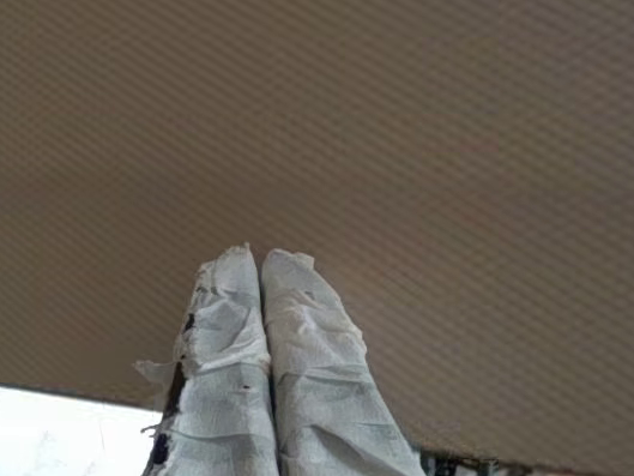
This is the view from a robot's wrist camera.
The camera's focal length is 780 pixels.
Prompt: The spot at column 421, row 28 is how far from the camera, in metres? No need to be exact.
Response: Approx. 0.16 metres.

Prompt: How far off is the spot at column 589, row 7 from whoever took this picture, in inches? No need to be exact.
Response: Approx. 6 inches.

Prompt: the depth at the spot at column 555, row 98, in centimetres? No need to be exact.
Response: Approx. 15 centimetres.

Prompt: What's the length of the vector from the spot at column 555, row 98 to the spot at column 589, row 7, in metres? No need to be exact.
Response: Approx. 0.02 metres.

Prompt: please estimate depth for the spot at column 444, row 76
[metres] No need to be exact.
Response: Approx. 0.15 metres.

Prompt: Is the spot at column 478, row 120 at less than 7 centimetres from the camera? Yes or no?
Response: No.

